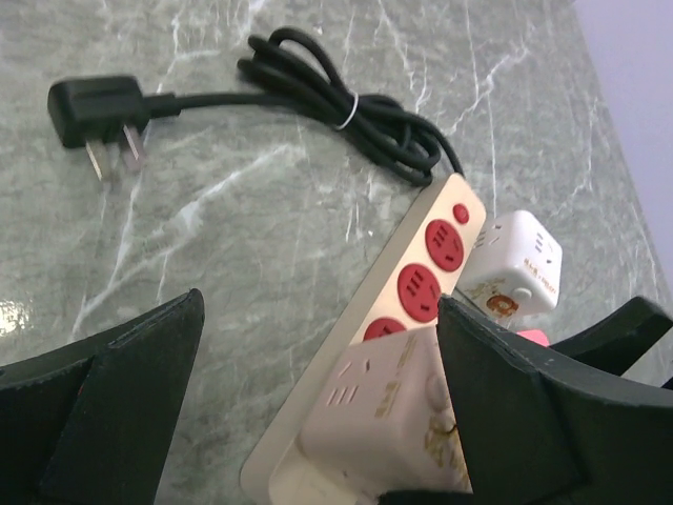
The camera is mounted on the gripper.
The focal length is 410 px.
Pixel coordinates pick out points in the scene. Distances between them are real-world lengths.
Pixel (133,59) and pixel (293,345) sit about 17.3 cm from each other.
The distance from the camera to pixel (578,49) is 67.1 cm.
The photo places pixel (442,358) at a depth of 14.3 cm.
The camera is separated from pixel (293,345) by 22.4 cm.
Measured from the camera, pixel (185,403) is 18.5 cm away.
Out of pixel (133,59) and pixel (533,93), closest to the camera is pixel (133,59).
